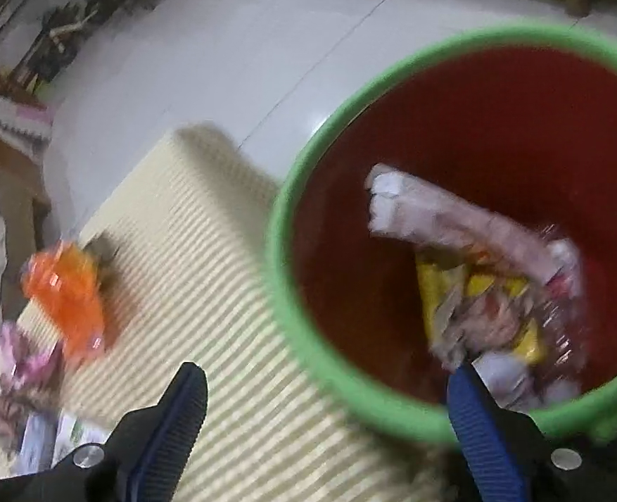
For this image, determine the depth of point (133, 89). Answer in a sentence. From the viewpoint of this photo, point (133, 89) is 191.2 centimetres away.
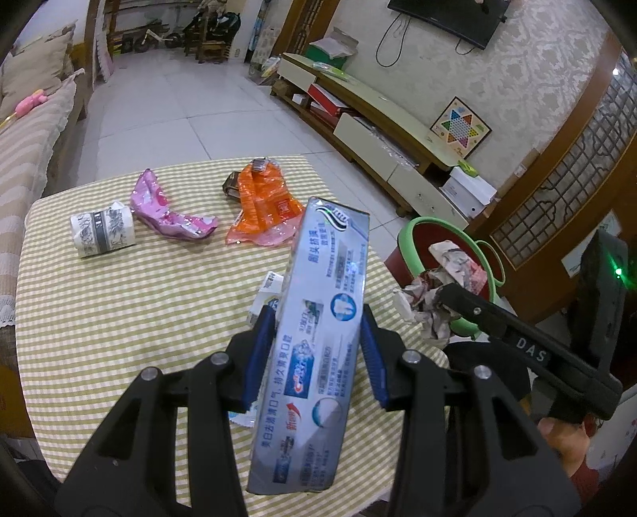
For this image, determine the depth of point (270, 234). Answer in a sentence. From the viewpoint of this photo, point (270, 234) is 30.6 centimetres away.
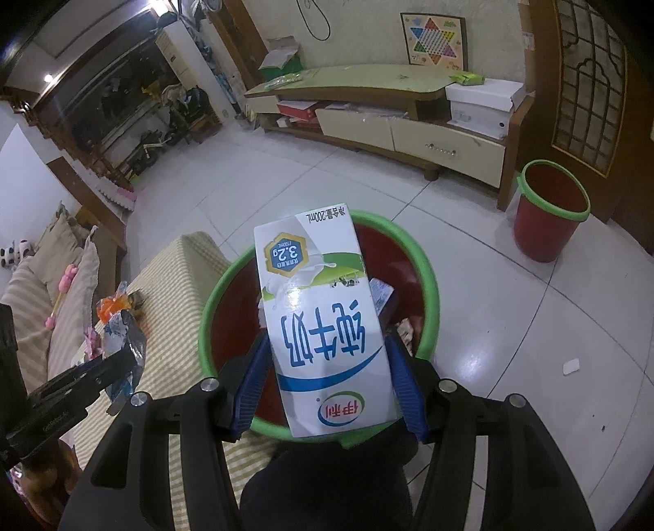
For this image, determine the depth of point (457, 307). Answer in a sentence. From the viewpoint of this photo, point (457, 307) is 65.2 centimetres away.
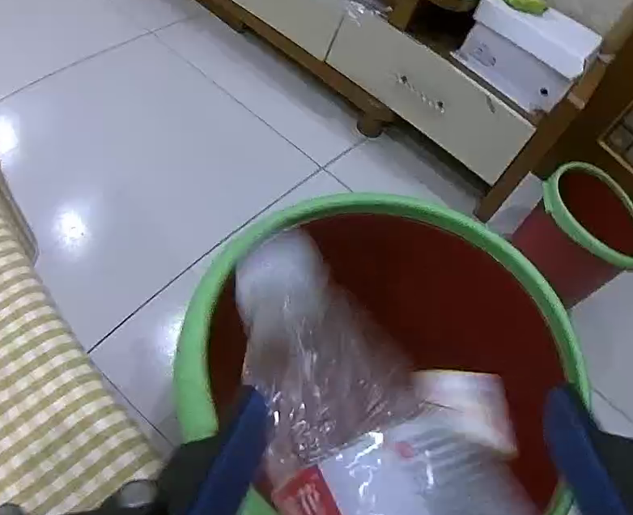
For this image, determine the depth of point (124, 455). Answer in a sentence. From the viewpoint of this photo, point (124, 455) is 20.9 centimetres away.
